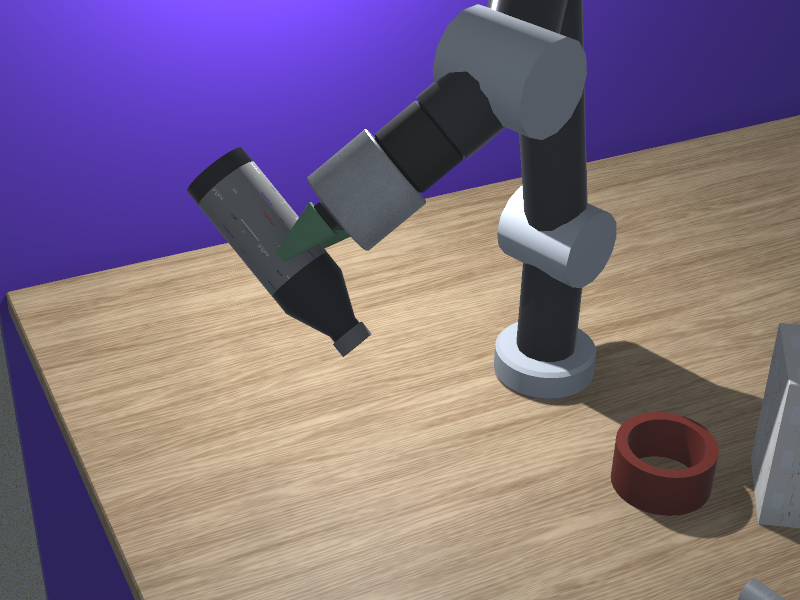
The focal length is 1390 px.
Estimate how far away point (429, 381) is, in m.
1.499
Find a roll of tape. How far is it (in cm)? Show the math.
Location: (669, 444)
Edges: (613, 455), (714, 472)
Apparent span = sqrt((714 - 613)^2 + (472 - 455)^2) = 102 px
True span: about 9.7 cm
Depth = focal length * true span / apparent span = 1390 * 9.7 / 102 = 132.2 cm
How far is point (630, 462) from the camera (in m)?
1.321
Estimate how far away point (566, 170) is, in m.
1.331
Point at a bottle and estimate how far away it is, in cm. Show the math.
Location: (259, 241)
Edges: (211, 165), (357, 345)
Apparent span = sqrt((357 - 211)^2 + (345 - 165)^2) = 232 px
True span: about 18.4 cm
Depth = focal length * true span / apparent span = 1390 * 18.4 / 232 = 110.2 cm
